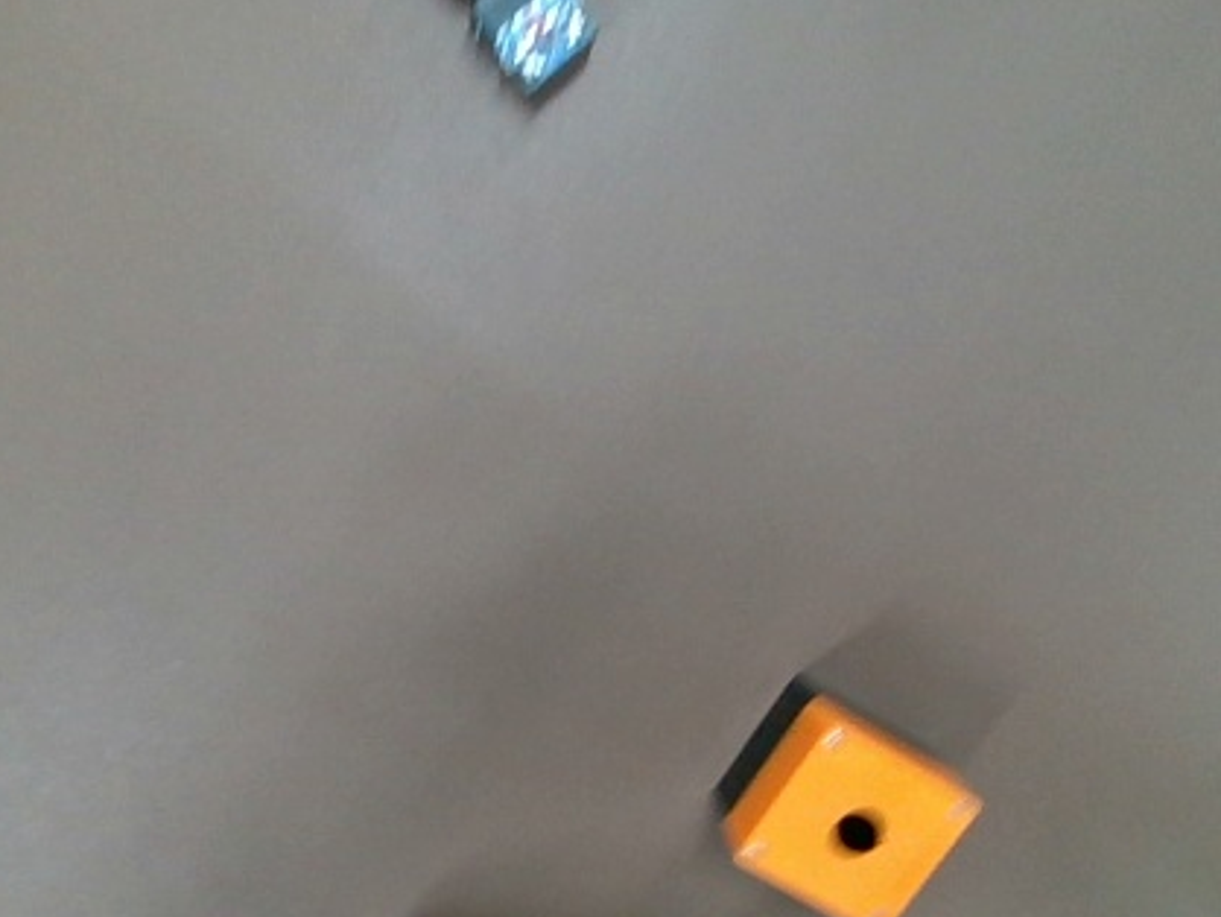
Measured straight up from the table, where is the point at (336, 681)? Approx. 0 mm.
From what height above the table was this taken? Approx. 491 mm.
